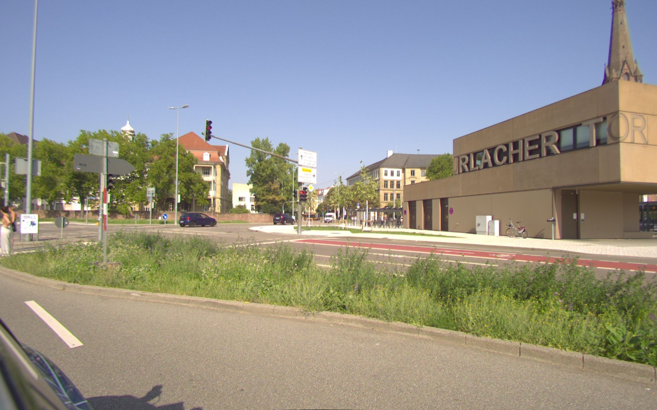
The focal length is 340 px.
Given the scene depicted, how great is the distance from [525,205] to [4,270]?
2375cm

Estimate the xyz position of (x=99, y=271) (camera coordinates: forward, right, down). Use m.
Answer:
(7.01, -4.59, 1.35)

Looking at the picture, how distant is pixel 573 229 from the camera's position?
19366mm

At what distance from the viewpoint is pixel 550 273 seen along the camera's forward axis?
876 centimetres

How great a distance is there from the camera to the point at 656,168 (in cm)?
1610

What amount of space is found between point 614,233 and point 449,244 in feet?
35.9

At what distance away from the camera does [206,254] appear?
28.5ft

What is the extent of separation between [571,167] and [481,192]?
7.06m

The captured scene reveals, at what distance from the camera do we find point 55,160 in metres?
71.4

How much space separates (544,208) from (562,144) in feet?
11.7

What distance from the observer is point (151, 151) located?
242 feet

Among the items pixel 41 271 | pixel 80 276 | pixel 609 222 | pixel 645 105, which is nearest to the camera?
pixel 80 276

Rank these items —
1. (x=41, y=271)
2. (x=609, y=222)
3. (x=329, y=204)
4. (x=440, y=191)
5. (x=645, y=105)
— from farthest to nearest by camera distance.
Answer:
(x=329, y=204), (x=440, y=191), (x=609, y=222), (x=645, y=105), (x=41, y=271)

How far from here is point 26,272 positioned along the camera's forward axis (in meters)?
7.75

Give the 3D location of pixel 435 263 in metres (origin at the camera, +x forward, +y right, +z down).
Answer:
(10.30, 3.39, 1.76)

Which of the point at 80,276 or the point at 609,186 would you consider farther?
the point at 609,186

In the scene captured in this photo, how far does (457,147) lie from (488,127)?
372cm

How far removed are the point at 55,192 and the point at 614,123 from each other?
8562cm

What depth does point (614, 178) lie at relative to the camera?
627 inches

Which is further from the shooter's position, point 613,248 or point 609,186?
point 609,186

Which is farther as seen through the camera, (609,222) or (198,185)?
(198,185)

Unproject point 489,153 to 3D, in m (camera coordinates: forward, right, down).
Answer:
(24.37, 11.85, -3.49)

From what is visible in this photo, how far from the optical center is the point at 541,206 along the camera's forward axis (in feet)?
65.1
